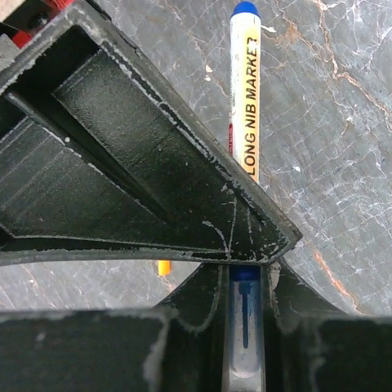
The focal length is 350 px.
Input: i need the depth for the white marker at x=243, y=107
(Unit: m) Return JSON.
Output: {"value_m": 0.123}
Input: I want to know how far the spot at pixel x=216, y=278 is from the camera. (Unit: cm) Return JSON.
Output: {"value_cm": 9.6}
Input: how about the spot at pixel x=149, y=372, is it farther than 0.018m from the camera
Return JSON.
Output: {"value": true}
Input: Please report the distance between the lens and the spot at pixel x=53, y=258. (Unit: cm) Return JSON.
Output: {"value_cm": 9.9}
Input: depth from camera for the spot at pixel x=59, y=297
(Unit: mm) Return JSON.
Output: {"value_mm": 494}
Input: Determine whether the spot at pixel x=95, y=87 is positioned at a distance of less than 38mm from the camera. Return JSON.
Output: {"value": false}
